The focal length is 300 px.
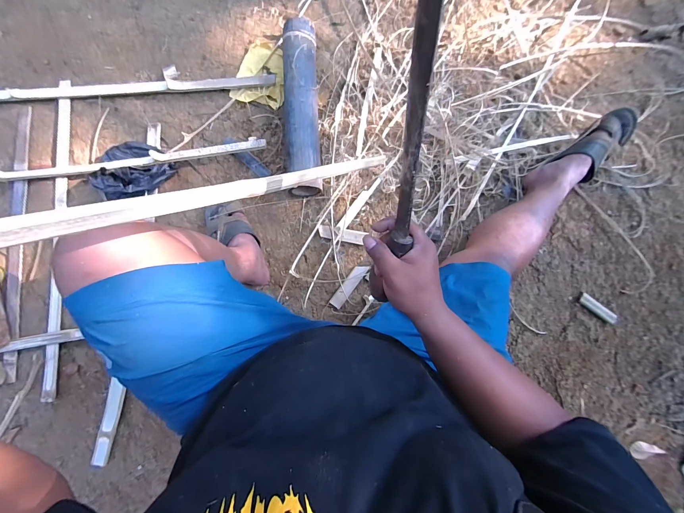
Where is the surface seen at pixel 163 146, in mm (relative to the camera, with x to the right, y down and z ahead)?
(-515, -319, 870)

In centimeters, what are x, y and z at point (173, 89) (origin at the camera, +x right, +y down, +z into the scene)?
(-49.5, -48.9, 88.2)

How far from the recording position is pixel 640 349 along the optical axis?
84.5cm

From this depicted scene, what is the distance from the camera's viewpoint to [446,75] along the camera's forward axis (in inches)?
35.05

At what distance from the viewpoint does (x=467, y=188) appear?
0.84 metres

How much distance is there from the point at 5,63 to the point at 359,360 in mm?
1380

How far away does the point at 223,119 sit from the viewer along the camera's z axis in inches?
35.18

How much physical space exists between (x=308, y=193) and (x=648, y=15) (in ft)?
4.07

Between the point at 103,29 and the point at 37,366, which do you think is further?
the point at 103,29

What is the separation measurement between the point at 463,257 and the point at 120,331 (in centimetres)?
61.3

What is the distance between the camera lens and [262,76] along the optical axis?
889 mm

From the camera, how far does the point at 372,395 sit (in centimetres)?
27.8

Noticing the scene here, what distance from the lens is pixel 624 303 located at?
2.740 ft

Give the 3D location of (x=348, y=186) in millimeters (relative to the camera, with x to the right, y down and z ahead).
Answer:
(18, -196, 840)

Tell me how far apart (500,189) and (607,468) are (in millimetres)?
733

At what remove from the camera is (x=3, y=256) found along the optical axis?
840mm

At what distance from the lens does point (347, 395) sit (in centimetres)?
27.8

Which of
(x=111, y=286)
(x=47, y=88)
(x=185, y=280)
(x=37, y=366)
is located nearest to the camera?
(x=111, y=286)

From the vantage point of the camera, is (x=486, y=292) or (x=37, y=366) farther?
(x=37, y=366)

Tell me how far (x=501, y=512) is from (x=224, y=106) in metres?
1.04

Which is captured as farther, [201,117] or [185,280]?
[201,117]

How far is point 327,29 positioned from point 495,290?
0.90 meters

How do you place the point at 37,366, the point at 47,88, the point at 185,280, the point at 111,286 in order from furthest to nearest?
the point at 47,88
the point at 37,366
the point at 185,280
the point at 111,286
